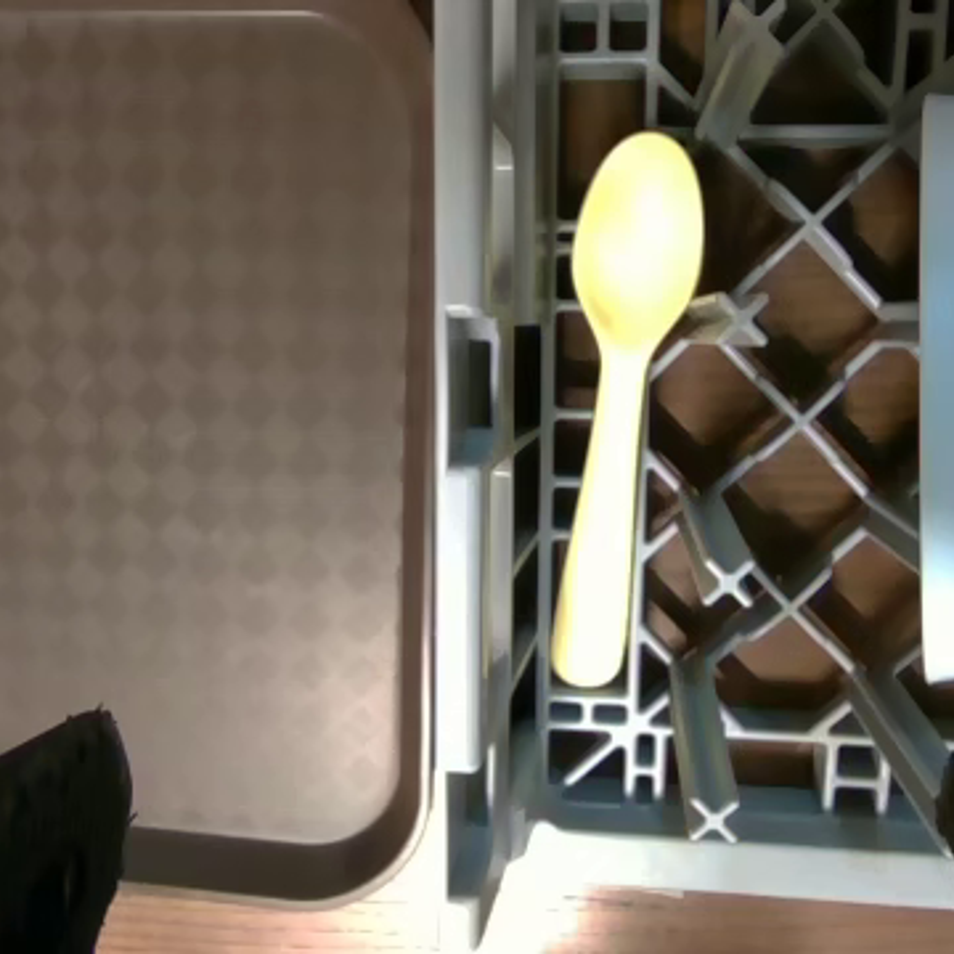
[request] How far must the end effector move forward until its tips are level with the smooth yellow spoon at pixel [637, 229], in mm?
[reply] roughly 146 millimetres
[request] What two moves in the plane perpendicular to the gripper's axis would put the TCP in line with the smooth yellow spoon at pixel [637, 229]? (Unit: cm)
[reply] right by 2.6 centimetres / up by 3.8 centimetres
